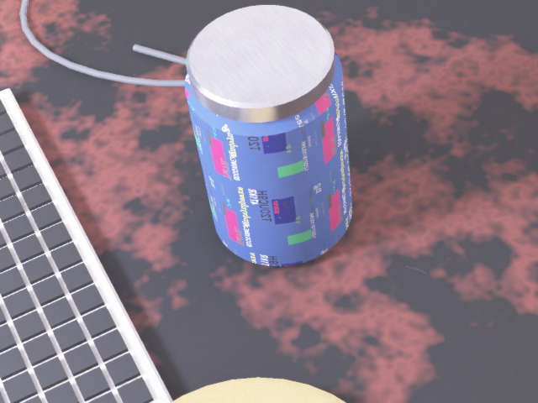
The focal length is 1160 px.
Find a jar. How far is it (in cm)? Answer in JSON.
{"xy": [271, 133], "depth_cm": 62.7}
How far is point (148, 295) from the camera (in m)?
0.722
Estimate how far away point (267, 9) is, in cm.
66.2
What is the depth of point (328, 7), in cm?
87.6
